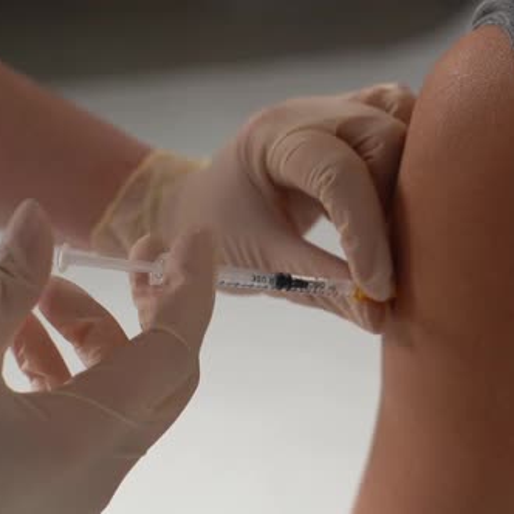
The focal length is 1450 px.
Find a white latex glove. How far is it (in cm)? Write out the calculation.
Pixel: (285, 194)
Edge pixels: (99, 225), (394, 178)
Apparent span = sqrt((394 - 99)^2 + (225 - 178)^2) = 299 px
Physical span: about 13.8 cm
Depth = focal length * physical span / apparent span = 1450 * 13.8 / 299 = 66.9 cm
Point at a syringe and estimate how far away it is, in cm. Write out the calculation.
Pixel: (223, 276)
Edge pixels: (56, 257), (363, 294)
Apparent span = sqrt((363 - 56)^2 + (294 - 257)^2) = 309 px
Physical span: about 13.6 cm
Depth = focal length * physical span / apparent span = 1450 * 13.6 / 309 = 63.8 cm
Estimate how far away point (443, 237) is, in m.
0.576
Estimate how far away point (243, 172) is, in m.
0.685
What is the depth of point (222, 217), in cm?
68.6
